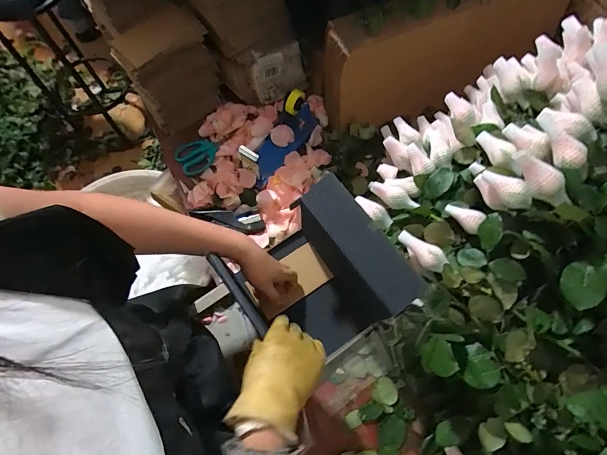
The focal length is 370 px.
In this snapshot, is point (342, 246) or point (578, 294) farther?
point (342, 246)

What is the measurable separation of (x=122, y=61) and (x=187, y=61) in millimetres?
122

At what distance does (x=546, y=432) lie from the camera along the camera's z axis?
0.465m

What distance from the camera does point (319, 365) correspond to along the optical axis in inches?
18.69

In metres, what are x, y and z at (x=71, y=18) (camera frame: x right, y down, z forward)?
(-1.101, -0.996, 1.741)

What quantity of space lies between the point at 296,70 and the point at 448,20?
0.308 m

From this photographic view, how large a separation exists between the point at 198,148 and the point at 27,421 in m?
0.646

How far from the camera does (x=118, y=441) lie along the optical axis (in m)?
0.227

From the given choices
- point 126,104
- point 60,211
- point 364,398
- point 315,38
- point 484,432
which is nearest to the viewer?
point 60,211

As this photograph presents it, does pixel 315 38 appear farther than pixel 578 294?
Yes

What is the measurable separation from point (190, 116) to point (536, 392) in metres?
0.783

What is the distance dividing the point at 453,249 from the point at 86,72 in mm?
1903

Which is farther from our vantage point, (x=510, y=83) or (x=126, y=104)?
(x=126, y=104)

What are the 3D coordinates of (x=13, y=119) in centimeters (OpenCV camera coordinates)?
(-127.2, -47.6, 160.5)

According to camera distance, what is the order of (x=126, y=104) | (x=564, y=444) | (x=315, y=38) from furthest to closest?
1. (x=126, y=104)
2. (x=315, y=38)
3. (x=564, y=444)

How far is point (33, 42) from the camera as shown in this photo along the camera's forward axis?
176.5cm

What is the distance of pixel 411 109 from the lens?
0.894 meters

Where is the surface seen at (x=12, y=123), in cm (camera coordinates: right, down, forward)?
(-127.3, -45.4, 160.4)

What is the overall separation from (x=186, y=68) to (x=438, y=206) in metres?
0.522

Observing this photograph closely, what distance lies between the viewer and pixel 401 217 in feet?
1.960

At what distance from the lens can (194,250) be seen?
1.721 feet

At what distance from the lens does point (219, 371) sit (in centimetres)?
49.7

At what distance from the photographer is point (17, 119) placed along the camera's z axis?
1604mm
